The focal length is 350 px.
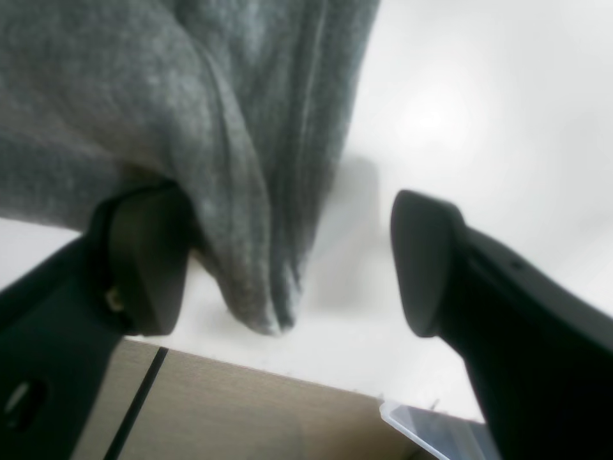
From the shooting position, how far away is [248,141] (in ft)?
0.302

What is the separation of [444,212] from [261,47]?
2.31 inches

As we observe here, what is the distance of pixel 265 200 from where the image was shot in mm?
98

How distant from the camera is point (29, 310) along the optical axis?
0.184 ft

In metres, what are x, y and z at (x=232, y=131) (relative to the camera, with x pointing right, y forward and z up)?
(-0.019, 0.089, 0.025)

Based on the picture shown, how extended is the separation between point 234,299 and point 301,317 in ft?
0.155

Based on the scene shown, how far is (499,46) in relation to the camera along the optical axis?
110mm

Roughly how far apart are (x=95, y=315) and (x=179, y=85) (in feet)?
0.203

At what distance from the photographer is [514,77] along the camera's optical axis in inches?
4.46

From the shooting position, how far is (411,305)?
95mm

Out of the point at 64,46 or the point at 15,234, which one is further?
the point at 15,234

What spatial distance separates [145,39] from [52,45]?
0.026 metres

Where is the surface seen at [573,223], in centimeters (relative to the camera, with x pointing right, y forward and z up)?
(9.8, 13.4, 0.2)

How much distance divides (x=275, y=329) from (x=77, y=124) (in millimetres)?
90

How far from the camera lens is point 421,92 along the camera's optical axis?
0.114 metres

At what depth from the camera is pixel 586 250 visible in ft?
0.455

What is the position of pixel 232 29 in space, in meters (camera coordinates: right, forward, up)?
(-0.020, 0.091, 0.053)

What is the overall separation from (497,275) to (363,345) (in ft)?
0.321

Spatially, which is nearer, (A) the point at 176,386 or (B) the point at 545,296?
(B) the point at 545,296

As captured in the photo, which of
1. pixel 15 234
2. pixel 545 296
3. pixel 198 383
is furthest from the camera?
pixel 198 383

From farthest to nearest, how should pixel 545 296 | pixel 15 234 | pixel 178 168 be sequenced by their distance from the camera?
pixel 15 234
pixel 178 168
pixel 545 296

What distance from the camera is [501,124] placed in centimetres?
11.9

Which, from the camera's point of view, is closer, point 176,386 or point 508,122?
point 508,122
